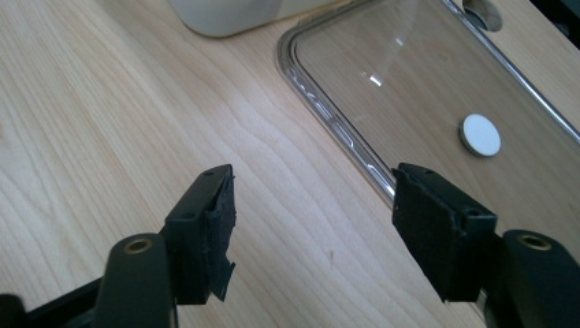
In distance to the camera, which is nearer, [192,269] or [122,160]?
[192,269]

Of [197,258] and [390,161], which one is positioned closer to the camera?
[197,258]

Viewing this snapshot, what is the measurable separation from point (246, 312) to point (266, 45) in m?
0.173

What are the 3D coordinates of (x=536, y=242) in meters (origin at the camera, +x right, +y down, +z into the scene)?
(0.054, 0.017, 0.064)

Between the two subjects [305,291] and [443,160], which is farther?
[443,160]

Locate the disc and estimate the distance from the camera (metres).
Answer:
(480, 134), 0.232 metres

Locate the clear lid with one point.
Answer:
[328, 115]

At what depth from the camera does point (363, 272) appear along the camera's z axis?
17.5cm

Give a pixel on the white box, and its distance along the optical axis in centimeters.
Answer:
(234, 15), 18.8 centimeters

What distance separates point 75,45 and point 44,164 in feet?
0.248

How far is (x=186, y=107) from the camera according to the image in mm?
181

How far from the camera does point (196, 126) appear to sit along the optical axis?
17.9 centimetres

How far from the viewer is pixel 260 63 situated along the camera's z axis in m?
0.207

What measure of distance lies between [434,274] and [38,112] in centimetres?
19.7

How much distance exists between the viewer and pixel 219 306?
14.9 cm

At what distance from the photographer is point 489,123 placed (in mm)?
238

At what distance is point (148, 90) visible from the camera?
178 millimetres

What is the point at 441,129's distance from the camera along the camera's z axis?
0.754 ft

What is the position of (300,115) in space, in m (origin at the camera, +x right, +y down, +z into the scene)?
(0.007, -0.033, 0.201)

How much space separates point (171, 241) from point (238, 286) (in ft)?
0.323
